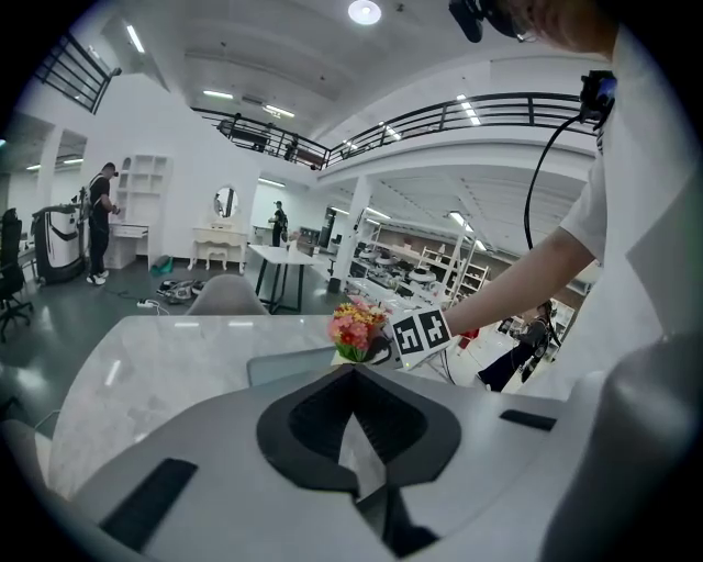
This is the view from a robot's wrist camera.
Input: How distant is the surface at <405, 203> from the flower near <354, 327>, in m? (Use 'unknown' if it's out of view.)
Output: ~4.98 meters
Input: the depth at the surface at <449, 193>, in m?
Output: ~2.96 meters
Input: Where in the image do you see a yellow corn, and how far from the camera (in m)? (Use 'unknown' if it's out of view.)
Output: unknown
